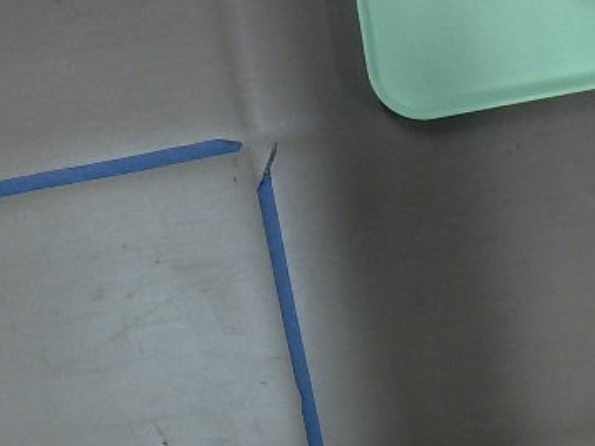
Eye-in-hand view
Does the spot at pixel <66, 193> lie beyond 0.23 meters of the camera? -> yes
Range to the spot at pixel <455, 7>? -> approx. 0.471 meters
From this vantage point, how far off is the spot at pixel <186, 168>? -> approx. 0.489 meters
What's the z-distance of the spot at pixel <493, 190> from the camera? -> approx. 0.493 meters
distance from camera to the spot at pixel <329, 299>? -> approx. 0.504 meters
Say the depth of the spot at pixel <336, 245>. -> approx. 0.498 meters
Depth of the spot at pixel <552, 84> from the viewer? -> approx. 0.480 meters
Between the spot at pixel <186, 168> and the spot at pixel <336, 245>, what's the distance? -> approx. 0.106 meters
